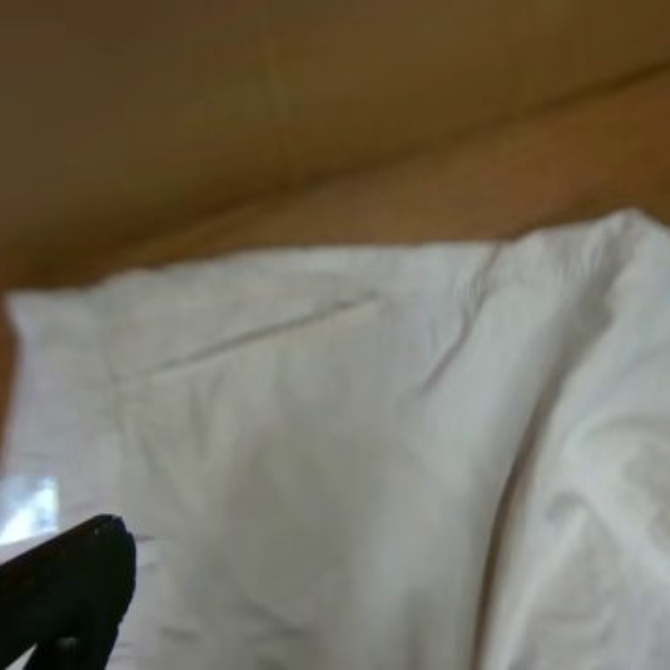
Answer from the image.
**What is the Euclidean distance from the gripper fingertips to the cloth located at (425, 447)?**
approximately 25.5cm

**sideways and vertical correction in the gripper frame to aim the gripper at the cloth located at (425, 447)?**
right 0.1cm; down 13.8cm

